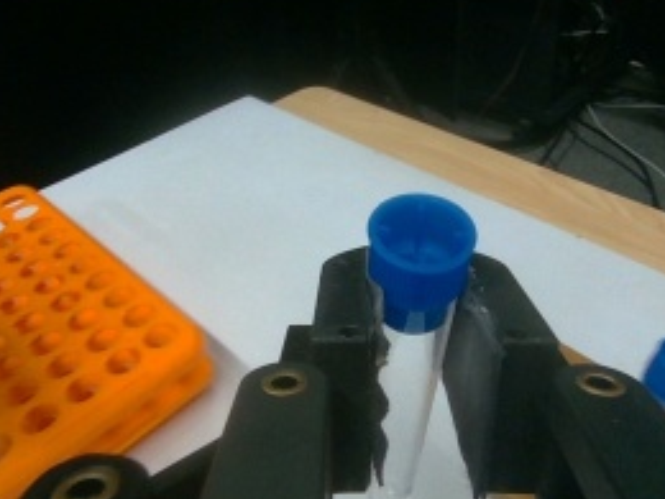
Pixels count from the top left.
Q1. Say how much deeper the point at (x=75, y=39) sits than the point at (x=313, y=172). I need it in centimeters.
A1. Approximately 56.4 cm

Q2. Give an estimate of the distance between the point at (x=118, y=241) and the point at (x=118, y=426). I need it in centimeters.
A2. Approximately 20.2 cm

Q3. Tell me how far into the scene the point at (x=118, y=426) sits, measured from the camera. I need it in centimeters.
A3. Approximately 28.2 cm

